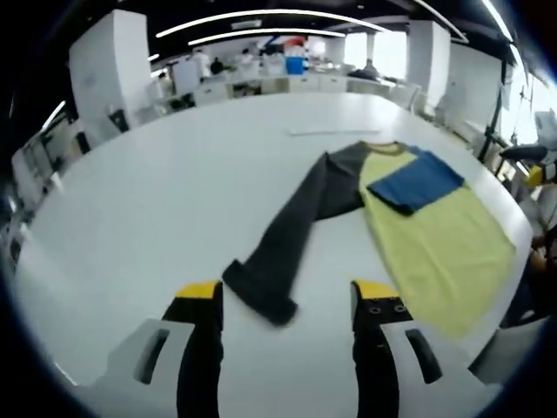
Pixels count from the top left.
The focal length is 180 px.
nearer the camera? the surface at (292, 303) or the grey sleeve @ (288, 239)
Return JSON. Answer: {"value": "surface at (292, 303)"}
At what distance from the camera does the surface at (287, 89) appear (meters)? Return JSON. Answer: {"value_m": 2.051}
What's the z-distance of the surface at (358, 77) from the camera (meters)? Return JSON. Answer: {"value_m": 2.065}
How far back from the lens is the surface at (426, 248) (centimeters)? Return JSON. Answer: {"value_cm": 19.5}
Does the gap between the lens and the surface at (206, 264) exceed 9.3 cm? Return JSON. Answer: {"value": true}
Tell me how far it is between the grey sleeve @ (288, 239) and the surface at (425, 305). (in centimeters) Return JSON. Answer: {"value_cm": 18.7}
